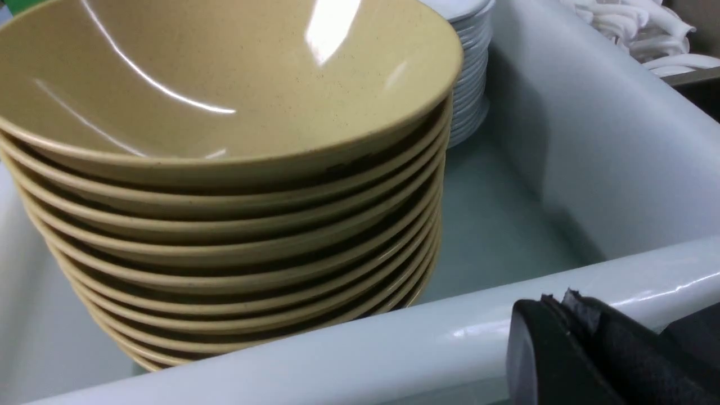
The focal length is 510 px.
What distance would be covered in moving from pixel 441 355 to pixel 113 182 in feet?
0.439

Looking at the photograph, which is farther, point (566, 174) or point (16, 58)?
point (566, 174)

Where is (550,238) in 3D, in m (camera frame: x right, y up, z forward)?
(0.149, -0.024, 0.404)

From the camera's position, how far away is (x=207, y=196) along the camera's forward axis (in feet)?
0.572

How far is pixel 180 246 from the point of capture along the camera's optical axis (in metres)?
0.192

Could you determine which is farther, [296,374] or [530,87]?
[530,87]

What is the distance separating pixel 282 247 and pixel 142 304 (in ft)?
0.227

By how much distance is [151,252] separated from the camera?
0.188m

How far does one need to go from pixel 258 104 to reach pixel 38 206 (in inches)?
6.24

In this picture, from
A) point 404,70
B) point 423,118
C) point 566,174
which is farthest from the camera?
point 566,174

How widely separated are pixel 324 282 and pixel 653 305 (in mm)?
134

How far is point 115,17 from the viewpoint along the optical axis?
29.1cm

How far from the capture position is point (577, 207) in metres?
0.375

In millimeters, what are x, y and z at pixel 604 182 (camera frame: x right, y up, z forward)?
(160, 17, 338)

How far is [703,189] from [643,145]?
0.047m

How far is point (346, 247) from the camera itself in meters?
0.218

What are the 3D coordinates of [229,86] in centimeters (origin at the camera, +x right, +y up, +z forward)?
(-8.6, 8.0, 33.2)

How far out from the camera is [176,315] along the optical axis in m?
0.220

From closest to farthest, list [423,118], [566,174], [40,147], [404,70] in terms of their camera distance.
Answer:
1. [40,147]
2. [423,118]
3. [404,70]
4. [566,174]

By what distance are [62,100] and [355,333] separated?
0.196 metres

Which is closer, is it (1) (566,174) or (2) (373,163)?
(2) (373,163)

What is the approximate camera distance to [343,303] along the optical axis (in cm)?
24.0

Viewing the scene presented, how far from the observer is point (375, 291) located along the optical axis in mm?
250
